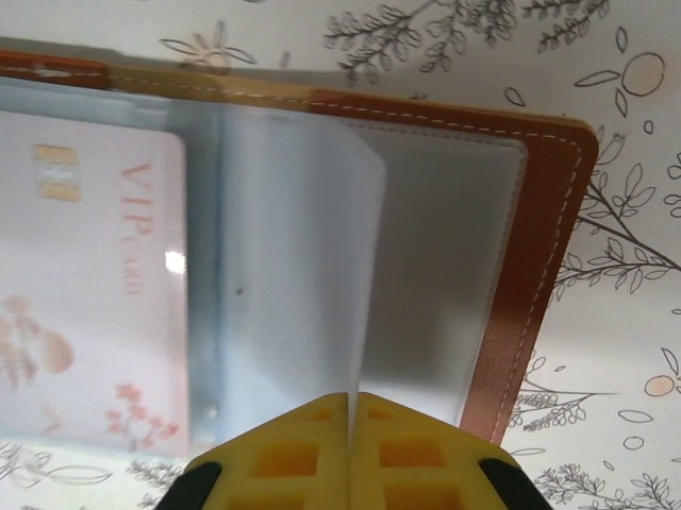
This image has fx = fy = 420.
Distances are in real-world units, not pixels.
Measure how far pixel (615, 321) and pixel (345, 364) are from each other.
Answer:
76 millimetres
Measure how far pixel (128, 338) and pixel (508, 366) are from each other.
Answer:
101 millimetres
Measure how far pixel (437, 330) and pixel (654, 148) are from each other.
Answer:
68 millimetres
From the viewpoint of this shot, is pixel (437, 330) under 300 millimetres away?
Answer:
yes
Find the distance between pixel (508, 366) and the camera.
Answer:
117 millimetres
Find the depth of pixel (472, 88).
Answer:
91 millimetres
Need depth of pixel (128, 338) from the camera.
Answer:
102 millimetres
